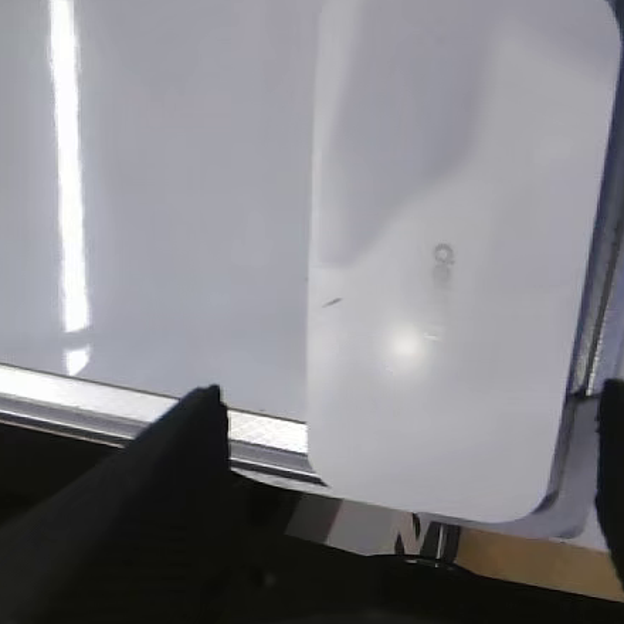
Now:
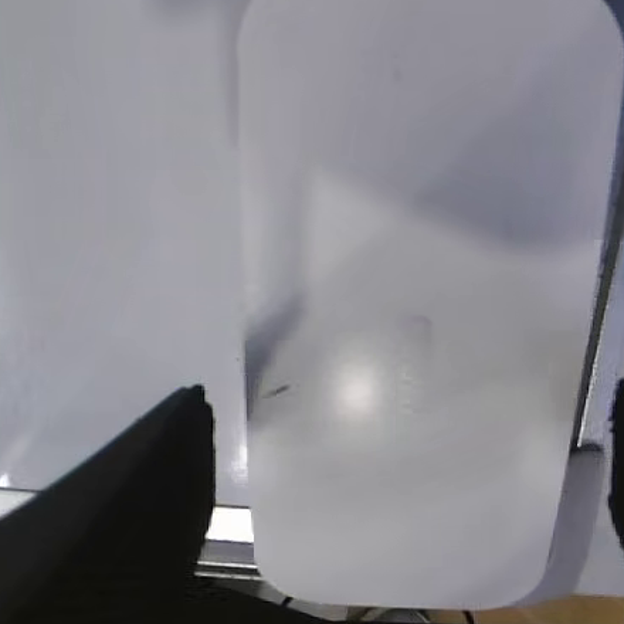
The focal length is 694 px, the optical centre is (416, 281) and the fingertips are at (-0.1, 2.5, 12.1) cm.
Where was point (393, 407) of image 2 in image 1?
[421, 331]
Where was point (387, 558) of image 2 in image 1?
[413, 463]
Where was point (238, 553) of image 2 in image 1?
[296, 462]
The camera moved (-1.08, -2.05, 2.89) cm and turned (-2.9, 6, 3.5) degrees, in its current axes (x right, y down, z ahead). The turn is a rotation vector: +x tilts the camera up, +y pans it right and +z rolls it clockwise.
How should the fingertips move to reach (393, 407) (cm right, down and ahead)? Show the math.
Same point in image 1: (421, 331)
Lens distortion: small
Without the rotation = (421, 331) rotated by (2.9, -6, -3.5) degrees = (350, 298)
Parallax in y = 298 − 407 = -109 px
Pixels from centre = 298 − 281 = 17 px
Depth = (focal length × move down − pixels from centre × move ahead) ÷ parallax = (694 × (-2.05) − 17 × 2.89) ÷ (-109) = (-1422.7 − 49.13) ÷ (-109) = -1471.83 ÷ (-109) = 13.5 cm
Right of the camera = (x − centre x) × depth ÷ focal length = (393 − 416) × 13.5 ÷ 694 = -0.4 cm
Down from the camera = (y − centre y) × depth ÷ focal length = (407 − 281) × 13.5 ÷ 694 = 2.5 cm
From the fingertips = (right, down, depth) − fingertips = (-0.4, 2.5, 13.5) − (-0.1, 2.5, 12.1) = (-0.3, 0.0, 1.4) cm
Between the fingers? maybe
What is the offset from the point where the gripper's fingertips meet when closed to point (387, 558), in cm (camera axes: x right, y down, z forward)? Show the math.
Same point in image 1: (413, 463)
Lens distortion: small
Without the rotation = (413, 463) rotated by (2.9, -6, -3.5) degrees = (351, 429)
Parallax in y = 429 − 558 = -129 px
Pixels from centre = 429 − 281 = 148 px
Depth = (focal length × move down − pixels from centre × move ahead) ÷ parallax = (694 × (-2.05) − 148 × 2.89) ÷ (-129) = (-1422.7 − 427.72) ÷ (-129) = -1850.42 ÷ (-129) = 14.3 cm
Right of the camera = (x − centre x) × depth ÷ focal length = (387 − 416) × 14.3 ÷ 694 = -0.6 cm
Down from the camera = (y − centre y) × depth ÷ focal length = (558 − 281) × 14.3 ÷ 694 = 5.7 cm
From the fingertips = (right, down, depth) − fingertips = (-0.6, 5.7, 14.3) − (-0.1, 2.5, 12.1) = (-0.5, 3.2, 2.2) cm
Between the fingers? no
